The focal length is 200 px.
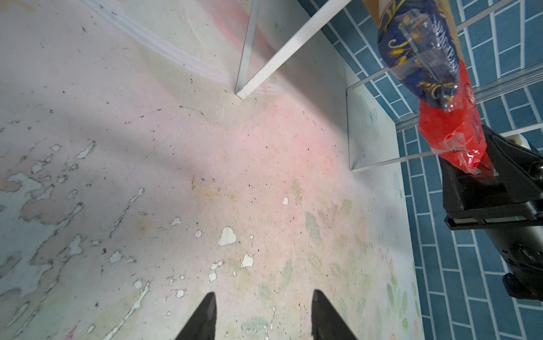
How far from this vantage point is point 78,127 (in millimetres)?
145

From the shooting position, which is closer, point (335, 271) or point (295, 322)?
point (295, 322)

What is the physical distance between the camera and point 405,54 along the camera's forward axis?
0.15 m

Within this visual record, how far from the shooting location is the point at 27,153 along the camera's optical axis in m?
0.12

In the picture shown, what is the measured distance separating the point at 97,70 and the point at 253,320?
0.26 meters

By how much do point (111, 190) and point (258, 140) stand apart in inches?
6.61

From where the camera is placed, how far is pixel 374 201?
1.590 ft

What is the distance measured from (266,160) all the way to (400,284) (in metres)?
0.48

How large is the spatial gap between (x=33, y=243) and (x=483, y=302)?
838mm

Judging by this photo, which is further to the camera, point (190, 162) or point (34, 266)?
point (190, 162)

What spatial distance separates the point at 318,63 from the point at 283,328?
44.6 cm

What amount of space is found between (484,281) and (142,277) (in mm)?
770

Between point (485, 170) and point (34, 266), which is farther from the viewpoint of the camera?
point (485, 170)

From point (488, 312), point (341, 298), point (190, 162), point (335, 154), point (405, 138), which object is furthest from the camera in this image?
point (405, 138)

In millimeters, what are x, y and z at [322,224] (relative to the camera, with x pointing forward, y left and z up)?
(320, -81, -84)

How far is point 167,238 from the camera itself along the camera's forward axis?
16.6cm

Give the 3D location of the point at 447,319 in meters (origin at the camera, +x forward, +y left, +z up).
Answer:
(0.540, -0.486, -0.385)

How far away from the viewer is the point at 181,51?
0.22 meters

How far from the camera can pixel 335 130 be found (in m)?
0.42

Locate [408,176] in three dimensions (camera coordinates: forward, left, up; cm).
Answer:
(71.5, -47.6, -2.6)

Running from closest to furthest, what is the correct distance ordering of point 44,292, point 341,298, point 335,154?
point 44,292
point 341,298
point 335,154

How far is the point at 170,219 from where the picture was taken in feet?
0.56

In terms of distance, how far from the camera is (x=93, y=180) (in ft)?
0.47
